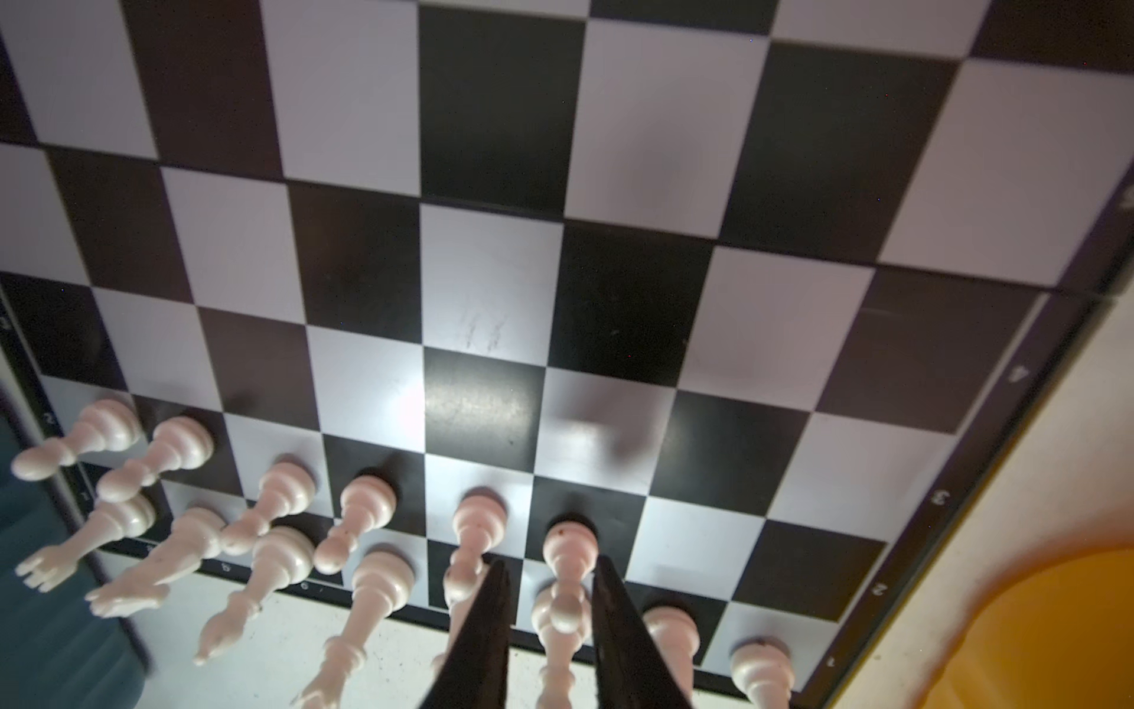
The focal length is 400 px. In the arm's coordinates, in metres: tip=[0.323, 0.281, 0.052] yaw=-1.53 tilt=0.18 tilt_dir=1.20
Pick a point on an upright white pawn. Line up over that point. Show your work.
Upright white pawn: pixel (567, 547)
Spot straight below the gripper: (555, 509)
Gap right in the image ≈ 0.005 m
Gap up in the image ≈ -0.007 m
Image right, in the arm's axes = (cos(yaw), sin(yaw)) = (cos(-1.53), sin(-1.53)) = (0.041, -0.999)
Image up, in the arm's axes = (-sin(yaw), cos(yaw)) = (0.999, 0.041)
Move = gap right × image right + gap up × image up = 0.005 × (0.041, -0.999) + (-0.007) × (0.999, 0.041) = (-0.007, -0.005) m
Goal = tip + move = (0.323, 0.281) + (-0.007, -0.005) = (0.316, 0.276) m
Length of the move = √((-0.007)² + (-0.005)²) = 0.009 m
Lined up before moving (within 0.02 m)? 0.009 < 0.02, so yes
